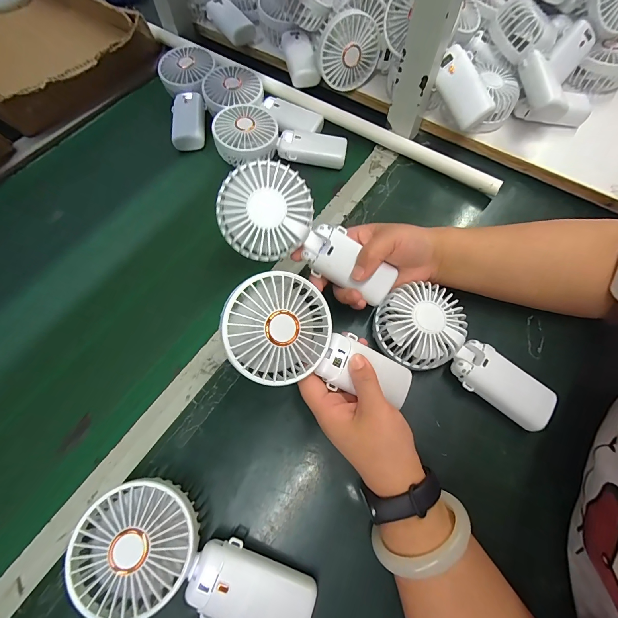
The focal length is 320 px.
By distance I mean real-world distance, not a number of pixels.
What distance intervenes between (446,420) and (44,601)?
37.5cm

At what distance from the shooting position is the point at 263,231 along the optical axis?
0.278 meters

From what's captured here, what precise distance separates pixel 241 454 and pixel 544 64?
578mm

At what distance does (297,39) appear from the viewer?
478 mm

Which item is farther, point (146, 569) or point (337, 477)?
point (337, 477)

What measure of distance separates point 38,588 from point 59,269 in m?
0.319

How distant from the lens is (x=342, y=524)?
0.924ft

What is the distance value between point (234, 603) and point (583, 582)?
0.268 m

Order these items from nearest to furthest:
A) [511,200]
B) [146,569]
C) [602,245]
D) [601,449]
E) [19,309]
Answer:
[146,569]
[601,449]
[602,245]
[19,309]
[511,200]

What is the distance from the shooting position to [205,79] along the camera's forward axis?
0.470 meters

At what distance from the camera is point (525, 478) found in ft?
0.992

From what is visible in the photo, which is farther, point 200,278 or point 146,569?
point 200,278

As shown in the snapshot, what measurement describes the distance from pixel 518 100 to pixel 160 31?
567 millimetres

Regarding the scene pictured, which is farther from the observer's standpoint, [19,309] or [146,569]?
[19,309]

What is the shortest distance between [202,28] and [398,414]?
0.683 metres

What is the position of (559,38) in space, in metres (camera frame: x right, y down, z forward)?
(0.343, -0.371, 0.438)

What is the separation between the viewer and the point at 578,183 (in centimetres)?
40.9

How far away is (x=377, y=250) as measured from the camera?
29.1 centimetres

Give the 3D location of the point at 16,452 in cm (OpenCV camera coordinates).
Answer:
(-28.7, 14.1, 31.4)

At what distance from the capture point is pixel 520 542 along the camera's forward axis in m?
0.277

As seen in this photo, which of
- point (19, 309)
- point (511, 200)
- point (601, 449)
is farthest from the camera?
point (511, 200)

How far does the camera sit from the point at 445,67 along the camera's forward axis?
1.280 feet

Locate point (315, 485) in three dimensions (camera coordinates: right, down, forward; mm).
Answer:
(6, 162, 293)
